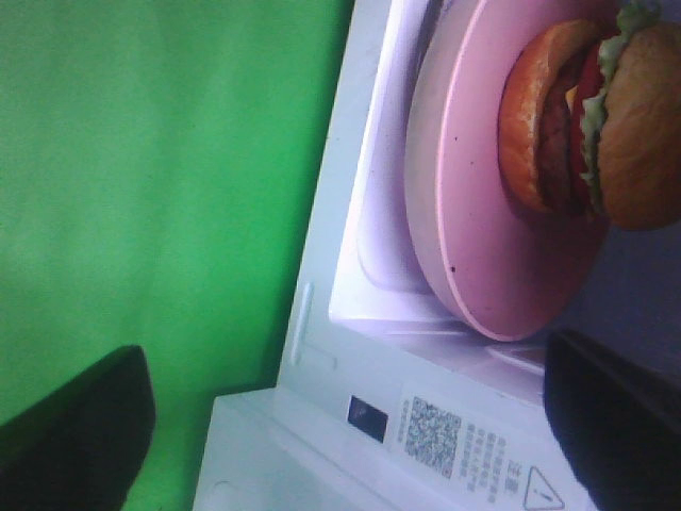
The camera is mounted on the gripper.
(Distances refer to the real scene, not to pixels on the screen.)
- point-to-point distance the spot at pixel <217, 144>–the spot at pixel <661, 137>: 0.193 m
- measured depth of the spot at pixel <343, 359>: 0.234 m
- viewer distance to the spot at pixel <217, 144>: 0.239 m
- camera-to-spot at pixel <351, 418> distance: 0.225 m
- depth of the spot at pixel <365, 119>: 0.246 m
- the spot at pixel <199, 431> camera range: 0.261 m
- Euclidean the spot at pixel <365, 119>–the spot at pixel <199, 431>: 0.170 m
